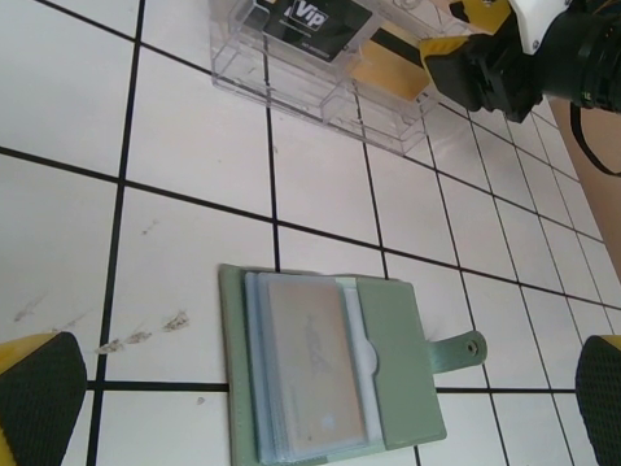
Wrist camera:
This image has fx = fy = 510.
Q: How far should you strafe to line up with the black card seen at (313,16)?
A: I'd say 1.0 cm to the left.
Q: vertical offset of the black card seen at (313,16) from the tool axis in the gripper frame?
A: Offset is 0.8 cm up.
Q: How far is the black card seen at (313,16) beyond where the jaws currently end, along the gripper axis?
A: 31.2 cm ahead.
